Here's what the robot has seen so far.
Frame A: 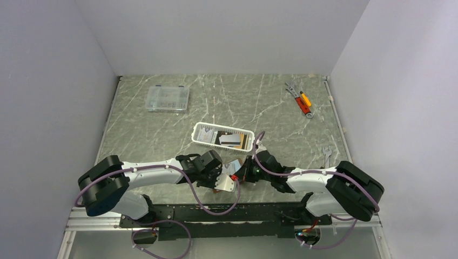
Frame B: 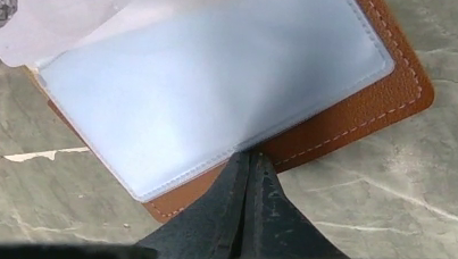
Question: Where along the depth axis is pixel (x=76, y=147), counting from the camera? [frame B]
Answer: 176 mm

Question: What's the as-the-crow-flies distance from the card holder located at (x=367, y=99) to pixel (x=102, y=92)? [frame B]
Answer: 77 mm

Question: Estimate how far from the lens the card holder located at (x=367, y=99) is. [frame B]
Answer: 128 mm

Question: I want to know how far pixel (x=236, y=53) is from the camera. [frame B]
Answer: 131 mm

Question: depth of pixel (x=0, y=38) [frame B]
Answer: 140 mm

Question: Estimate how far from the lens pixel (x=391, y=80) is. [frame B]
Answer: 124 mm

